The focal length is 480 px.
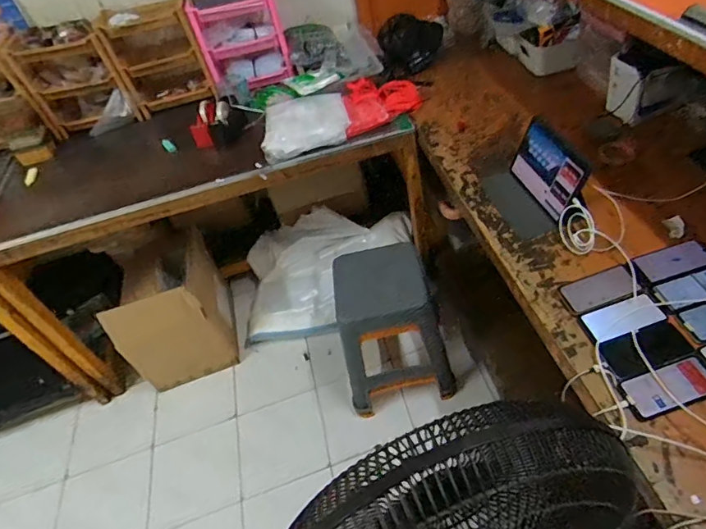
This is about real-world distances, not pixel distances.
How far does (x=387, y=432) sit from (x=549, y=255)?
39.99 inches

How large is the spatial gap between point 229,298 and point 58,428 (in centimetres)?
77.5

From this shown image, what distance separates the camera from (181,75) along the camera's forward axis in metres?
1.914

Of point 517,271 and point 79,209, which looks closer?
point 517,271

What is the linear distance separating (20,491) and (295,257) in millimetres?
1313

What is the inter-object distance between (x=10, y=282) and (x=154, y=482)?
33.21 inches

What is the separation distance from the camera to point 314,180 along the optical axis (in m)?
2.202

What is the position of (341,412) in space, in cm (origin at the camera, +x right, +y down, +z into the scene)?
(-3.0, 54.3, 186.3)

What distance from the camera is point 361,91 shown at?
1.659m

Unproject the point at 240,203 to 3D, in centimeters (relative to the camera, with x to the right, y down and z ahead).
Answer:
(-49.4, -28.6, 225.4)

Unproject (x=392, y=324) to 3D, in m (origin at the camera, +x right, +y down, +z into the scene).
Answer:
(0.139, 0.190, 1.576)

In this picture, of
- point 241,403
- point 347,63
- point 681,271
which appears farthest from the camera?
point 241,403

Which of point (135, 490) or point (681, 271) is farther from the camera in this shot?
point (135, 490)

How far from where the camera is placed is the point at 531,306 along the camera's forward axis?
1022mm

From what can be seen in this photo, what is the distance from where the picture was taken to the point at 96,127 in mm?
1936

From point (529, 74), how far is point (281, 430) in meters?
1.657

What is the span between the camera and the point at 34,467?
2052 millimetres

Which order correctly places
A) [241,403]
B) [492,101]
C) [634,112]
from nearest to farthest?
[634,112] → [492,101] → [241,403]

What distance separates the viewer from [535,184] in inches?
47.89

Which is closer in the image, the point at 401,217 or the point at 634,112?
the point at 634,112

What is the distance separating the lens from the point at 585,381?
0.870 m

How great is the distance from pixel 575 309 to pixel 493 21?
140.0 centimetres

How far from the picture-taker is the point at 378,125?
1.590 m
